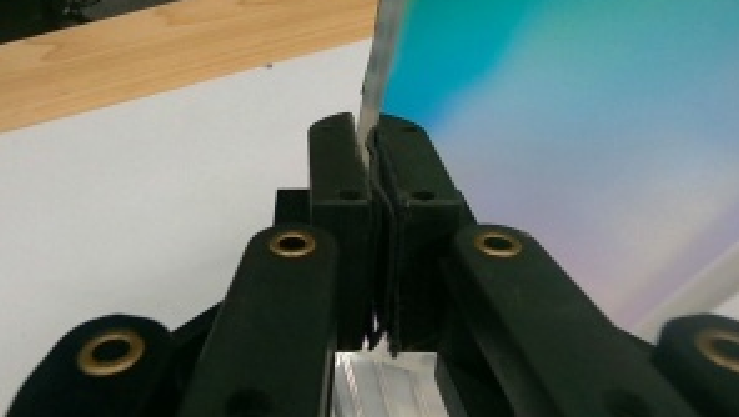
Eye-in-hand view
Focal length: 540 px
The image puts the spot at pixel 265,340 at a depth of 6.0 cm.
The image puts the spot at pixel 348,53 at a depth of 27.1 cm.
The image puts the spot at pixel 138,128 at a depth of 24.5 cm.
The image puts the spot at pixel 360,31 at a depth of 29.8 cm.
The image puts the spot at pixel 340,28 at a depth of 30.2 cm.
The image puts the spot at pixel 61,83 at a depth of 28.8 cm.
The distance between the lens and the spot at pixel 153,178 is 23.0 cm.
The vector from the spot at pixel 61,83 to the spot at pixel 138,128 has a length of 8.4 cm.
